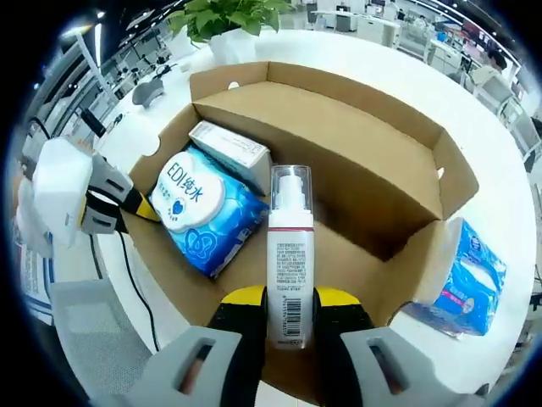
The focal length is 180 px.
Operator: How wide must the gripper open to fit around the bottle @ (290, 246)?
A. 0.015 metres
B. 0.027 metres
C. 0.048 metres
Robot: B
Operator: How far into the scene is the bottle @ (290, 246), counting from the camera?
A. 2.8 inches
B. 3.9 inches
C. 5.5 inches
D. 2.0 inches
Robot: B
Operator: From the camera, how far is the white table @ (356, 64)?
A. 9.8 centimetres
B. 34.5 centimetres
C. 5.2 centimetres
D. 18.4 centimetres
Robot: B
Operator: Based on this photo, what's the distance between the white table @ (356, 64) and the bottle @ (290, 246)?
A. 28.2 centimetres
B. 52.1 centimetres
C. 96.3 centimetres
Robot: B
